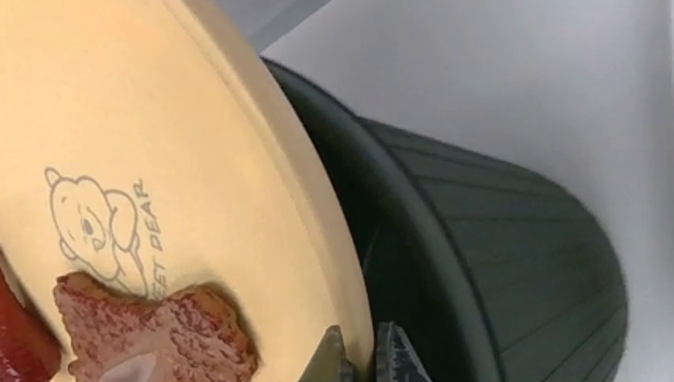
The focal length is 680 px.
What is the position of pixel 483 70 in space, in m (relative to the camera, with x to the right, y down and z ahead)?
(0.093, -0.075, 0.432)

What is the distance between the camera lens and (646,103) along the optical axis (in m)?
0.375

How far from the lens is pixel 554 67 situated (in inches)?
15.95

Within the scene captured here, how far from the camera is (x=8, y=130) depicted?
191mm

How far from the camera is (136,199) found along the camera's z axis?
173 mm

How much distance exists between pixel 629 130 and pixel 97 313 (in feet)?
1.006

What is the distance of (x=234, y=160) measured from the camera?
0.146 meters

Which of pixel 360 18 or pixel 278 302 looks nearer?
pixel 278 302

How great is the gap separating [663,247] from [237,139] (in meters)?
0.307

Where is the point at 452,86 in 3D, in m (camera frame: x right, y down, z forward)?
(0.075, -0.067, 0.445)

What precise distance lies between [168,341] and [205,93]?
7.4cm

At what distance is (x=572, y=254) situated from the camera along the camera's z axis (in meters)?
0.307

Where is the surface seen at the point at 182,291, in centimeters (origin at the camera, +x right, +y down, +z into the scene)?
(-3.9, 2.6, 17.5)

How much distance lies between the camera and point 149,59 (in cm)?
14.8

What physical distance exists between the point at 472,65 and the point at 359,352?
1.124 feet

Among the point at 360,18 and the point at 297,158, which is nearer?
the point at 297,158

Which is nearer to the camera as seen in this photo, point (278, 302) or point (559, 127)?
point (278, 302)

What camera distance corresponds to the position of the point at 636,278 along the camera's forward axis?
37.6 cm

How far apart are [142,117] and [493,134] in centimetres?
30.5

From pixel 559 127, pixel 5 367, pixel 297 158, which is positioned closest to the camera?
pixel 297 158

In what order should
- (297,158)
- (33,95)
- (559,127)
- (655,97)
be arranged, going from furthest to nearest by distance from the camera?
(559,127) → (655,97) → (33,95) → (297,158)

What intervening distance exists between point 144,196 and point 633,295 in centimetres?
30.5

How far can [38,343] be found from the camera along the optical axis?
215 mm
